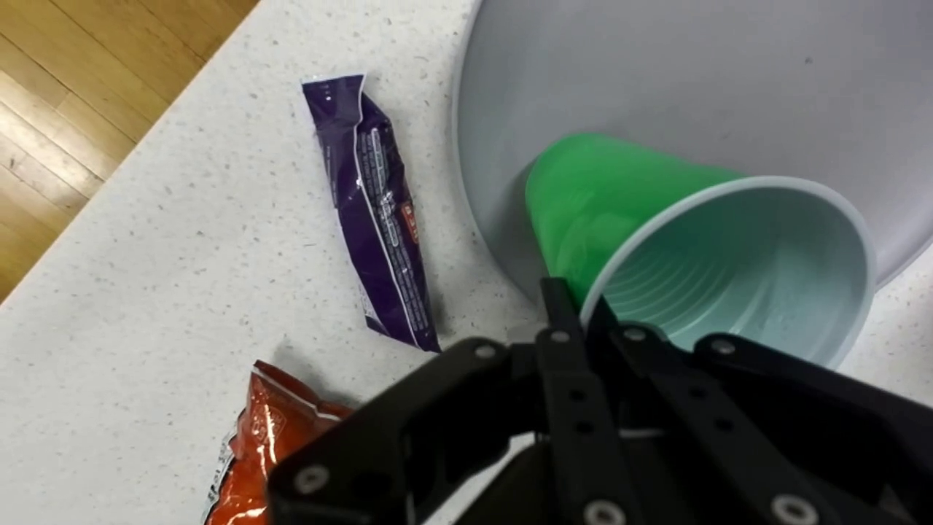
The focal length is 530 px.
Prompt: In the camera image, which way does the gripper travel when it goes straight from the packet at (364, 165) over to the green cup: left or right?
Response: right

Prompt: In a left-right flipped copy of this picture, which side would the packet at (364, 165) be on relative to the green cup, left or right?
Response: right

